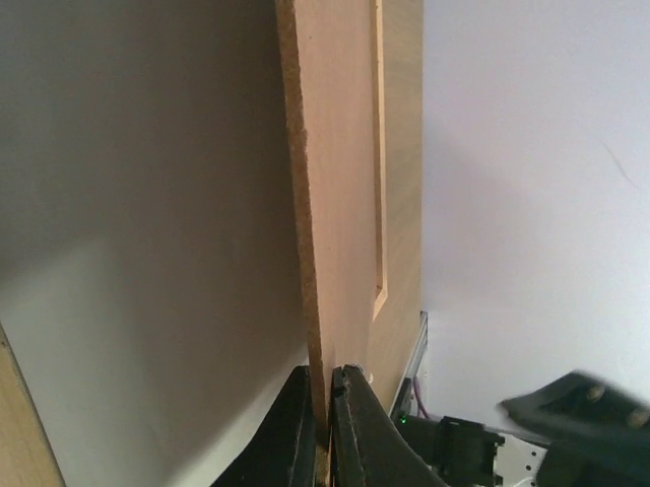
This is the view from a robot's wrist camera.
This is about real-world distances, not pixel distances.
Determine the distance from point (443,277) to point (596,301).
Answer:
266 mm
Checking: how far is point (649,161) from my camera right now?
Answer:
604 mm
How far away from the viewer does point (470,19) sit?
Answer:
634 mm
